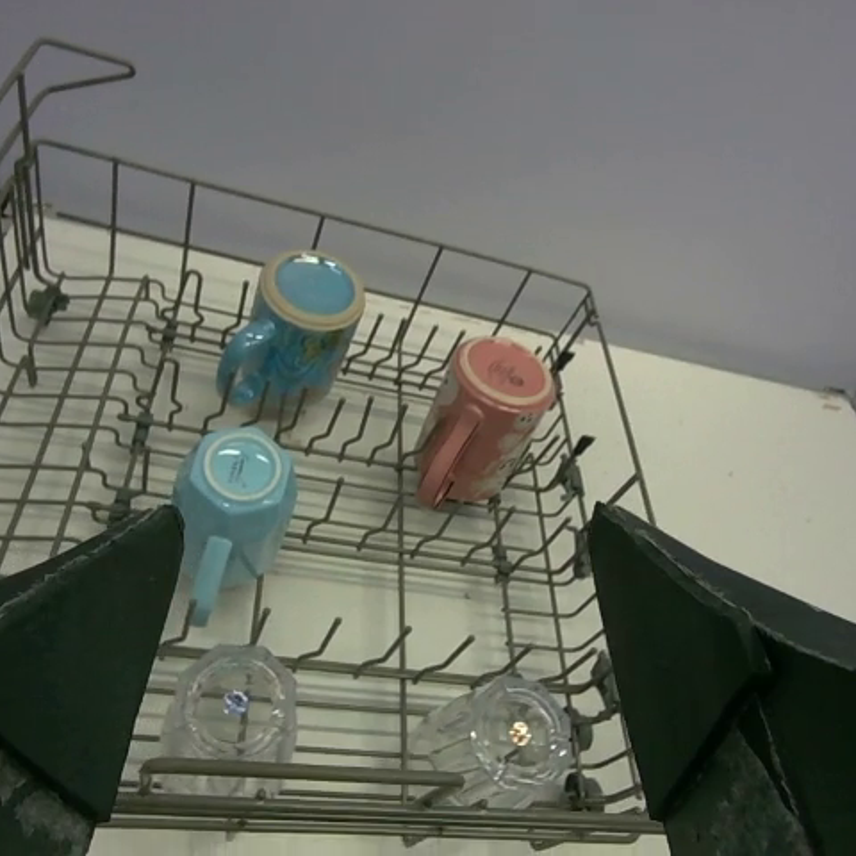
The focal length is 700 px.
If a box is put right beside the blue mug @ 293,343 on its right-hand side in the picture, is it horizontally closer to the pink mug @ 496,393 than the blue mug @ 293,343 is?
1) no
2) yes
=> 2) yes
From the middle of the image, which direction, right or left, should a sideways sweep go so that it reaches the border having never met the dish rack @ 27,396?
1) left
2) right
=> 2) right
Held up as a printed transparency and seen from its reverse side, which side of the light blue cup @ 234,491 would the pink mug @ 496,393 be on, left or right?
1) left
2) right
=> 1) left
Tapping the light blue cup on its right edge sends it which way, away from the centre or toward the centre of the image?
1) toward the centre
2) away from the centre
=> 2) away from the centre
